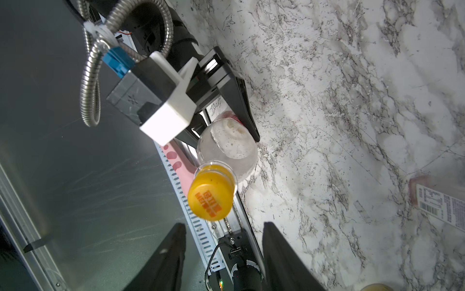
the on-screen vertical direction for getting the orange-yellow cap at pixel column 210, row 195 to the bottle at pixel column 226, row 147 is up
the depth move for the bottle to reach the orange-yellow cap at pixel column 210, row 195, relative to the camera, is closer
